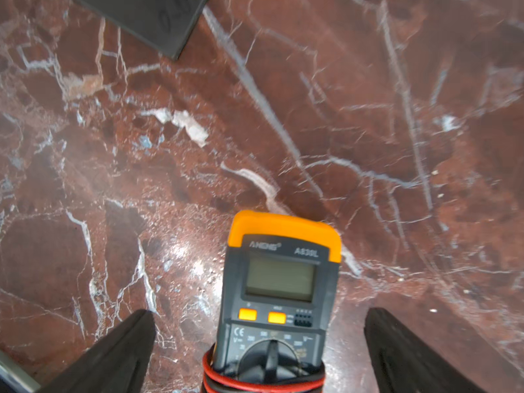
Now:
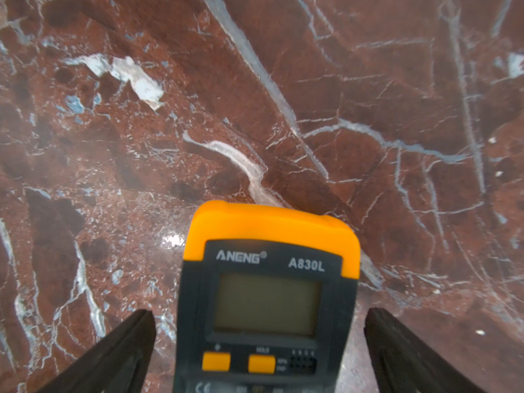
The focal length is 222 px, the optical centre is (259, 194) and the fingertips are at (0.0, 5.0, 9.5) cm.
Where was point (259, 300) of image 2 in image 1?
[275, 275]
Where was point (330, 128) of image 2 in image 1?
[323, 162]
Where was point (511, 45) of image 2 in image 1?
[444, 110]
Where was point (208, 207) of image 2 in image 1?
[243, 214]
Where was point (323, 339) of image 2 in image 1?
[316, 303]
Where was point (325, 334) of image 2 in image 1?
[318, 300]
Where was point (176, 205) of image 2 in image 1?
[213, 213]
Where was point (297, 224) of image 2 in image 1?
[300, 226]
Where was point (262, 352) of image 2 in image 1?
[277, 310]
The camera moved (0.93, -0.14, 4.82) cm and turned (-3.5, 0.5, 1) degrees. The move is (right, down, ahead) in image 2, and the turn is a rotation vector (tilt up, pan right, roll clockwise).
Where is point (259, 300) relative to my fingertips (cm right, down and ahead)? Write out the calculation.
Same point in image 1: (275, 275)
Lens distortion: small
Corrected for the turn = (275, 275) rotated by (3.5, -0.5, -1) degrees = (274, 260)
Shift in y = 260 - 300 = -40 px
Pixels from centre = 260 - 194 = 66 px
Depth = (focal length * move down - pixels from centre * move ahead) / shift = (222 * (-0.14) - 66 * 4.82) / (-40) = (-31.08 - 318.12) / (-40) = -349.2 / (-40) = 8.7 cm
Right of the camera: about 0.0 cm
Down from the camera: about 3.9 cm
From the fingertips = (right, down, depth) - fingertips = (0.0, 3.9, 8.7) - (0.0, 5.0, 9.5) = (0.0, -1.1, -0.8) cm
Between the fingers? maybe
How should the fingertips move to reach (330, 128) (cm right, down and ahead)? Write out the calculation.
Same point in image 1: (323, 162)
Lens distortion: small
Corrected for the turn = (323, 162) rotated by (3.5, -0.5, -1) degrees = (321, 147)
Shift in y = 147 - 128 = 19 px
Pixels from centre = 147 - 194 = -47 px
Depth = (focal length * move down - pixels from centre * move ahead) / shift = (222 * (-0.14) - (-47) * 4.82) / 19 = (-31.08 - (-226.54)) / 19 = 195.46 / 19 = 10.3 cm
Right of the camera: about 3.3 cm
Down from the camera: about -2.9 cm
From the fingertips = (right, down, depth) - fingertips = (3.3, -2.9, 10.3) - (0.0, 5.0, 9.5) = (3.3, -7.9, 0.8) cm
Between the fingers? no
